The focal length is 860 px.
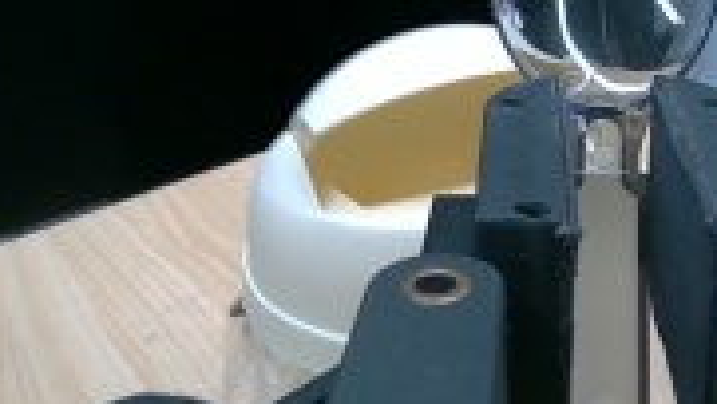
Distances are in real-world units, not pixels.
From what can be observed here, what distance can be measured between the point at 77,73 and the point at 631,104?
4.745ft

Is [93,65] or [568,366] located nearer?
[568,366]

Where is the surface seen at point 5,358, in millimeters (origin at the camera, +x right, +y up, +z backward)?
(-180, -79, -510)

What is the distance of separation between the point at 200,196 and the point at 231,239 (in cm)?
7.2

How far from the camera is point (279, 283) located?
0.27 meters

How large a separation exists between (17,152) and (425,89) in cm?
133.9

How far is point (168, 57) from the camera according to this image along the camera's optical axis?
4.905 ft

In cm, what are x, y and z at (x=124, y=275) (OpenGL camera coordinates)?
(-13.6, -4.2, -56.3)

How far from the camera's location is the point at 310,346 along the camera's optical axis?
26.5cm

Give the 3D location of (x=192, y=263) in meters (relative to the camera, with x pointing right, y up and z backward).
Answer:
(-0.097, -0.035, -0.563)

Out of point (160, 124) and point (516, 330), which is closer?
point (516, 330)

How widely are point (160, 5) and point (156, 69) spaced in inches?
4.18

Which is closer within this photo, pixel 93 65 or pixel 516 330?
pixel 516 330

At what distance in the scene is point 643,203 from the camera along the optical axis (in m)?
0.09

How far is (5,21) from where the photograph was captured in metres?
1.37

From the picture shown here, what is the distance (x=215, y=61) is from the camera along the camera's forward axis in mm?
1538

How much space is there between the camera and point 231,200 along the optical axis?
24.65 inches

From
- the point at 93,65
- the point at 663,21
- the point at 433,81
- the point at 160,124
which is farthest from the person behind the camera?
the point at 160,124

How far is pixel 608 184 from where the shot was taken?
87 mm

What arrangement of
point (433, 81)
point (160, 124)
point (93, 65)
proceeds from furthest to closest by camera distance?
point (160, 124), point (93, 65), point (433, 81)

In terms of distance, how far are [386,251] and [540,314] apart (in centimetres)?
17.3

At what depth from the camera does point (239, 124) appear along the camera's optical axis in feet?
5.30

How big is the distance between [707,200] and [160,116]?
151.6 centimetres
